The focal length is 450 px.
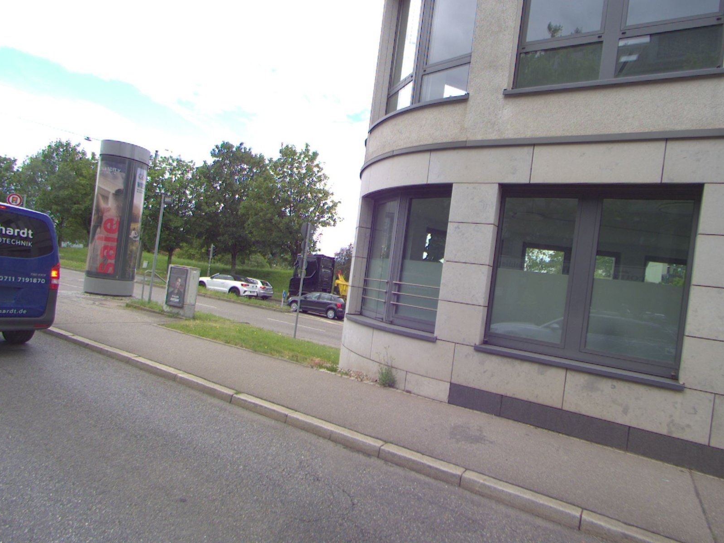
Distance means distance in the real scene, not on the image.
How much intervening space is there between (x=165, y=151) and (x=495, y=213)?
38584 millimetres

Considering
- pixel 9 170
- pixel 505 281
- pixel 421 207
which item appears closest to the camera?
pixel 505 281

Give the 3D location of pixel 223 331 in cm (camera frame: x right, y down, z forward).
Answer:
(-294, 124, 956)

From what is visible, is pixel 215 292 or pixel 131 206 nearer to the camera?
pixel 131 206

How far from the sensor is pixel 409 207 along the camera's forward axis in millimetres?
6694

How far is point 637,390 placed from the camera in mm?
4567

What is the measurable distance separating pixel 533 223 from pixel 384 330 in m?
4.45

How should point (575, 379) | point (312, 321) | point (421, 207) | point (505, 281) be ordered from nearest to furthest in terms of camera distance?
point (575, 379)
point (505, 281)
point (421, 207)
point (312, 321)

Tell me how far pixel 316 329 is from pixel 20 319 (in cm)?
1571

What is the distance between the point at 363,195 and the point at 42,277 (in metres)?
4.74

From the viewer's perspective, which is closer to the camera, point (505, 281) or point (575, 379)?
point (575, 379)

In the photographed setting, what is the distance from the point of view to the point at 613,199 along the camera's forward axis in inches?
198

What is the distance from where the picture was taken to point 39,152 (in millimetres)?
56471

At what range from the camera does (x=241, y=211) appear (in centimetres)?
3632

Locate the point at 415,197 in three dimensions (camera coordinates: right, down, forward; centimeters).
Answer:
(79, -104, 663)

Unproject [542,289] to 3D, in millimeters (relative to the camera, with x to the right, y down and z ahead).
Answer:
(2217, 211, 5412)

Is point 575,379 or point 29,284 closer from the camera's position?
point 575,379

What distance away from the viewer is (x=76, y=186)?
139 feet

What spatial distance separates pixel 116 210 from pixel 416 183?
12040 millimetres

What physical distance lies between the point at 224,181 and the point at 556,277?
3923cm

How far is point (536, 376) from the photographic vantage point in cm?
512

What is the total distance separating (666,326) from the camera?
468 centimetres

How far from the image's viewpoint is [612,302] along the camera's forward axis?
16.5 feet
